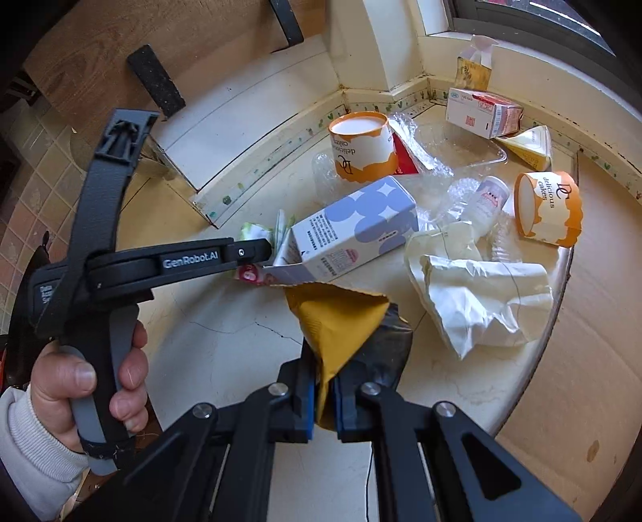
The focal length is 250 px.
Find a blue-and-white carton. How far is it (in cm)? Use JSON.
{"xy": [353, 233], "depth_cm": 15.1}
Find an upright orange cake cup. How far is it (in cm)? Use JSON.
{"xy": [361, 148], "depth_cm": 16.4}
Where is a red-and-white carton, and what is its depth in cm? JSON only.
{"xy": [482, 111], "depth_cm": 14.7}
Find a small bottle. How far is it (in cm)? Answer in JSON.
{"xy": [488, 197], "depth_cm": 13.8}
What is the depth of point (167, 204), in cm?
37.9
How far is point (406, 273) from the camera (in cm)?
16.7
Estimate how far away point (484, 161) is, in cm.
19.0
